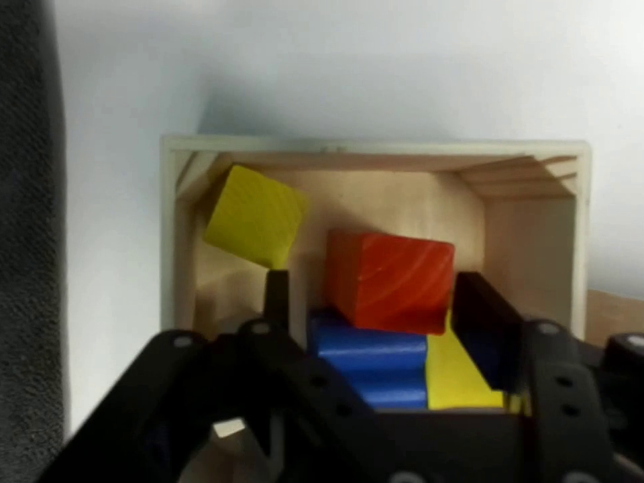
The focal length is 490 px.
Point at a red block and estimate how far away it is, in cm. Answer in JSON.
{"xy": [388, 272], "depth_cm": 15.2}
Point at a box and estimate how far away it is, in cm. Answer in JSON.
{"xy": [490, 196], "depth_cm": 20.3}
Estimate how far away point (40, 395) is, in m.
0.195
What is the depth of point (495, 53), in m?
0.211
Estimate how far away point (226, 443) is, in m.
0.208
